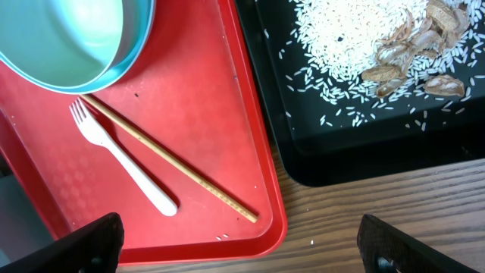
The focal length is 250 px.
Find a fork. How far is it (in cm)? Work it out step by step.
Position in the image: (93, 131)
Endpoints: (70, 105), (171, 216)
Size in the image = √((171 - 70)² + (216 - 105)²) = 150 px
Actual size ≈ 15.8 cm
Depth = focal length · actual size / size in the image = 250 · 15.8 / 150 = 26.3 cm
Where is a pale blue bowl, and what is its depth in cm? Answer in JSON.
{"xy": [73, 41], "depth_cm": 22.3}
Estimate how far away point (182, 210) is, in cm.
27.6
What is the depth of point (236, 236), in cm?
27.5
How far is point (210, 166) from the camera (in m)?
0.249
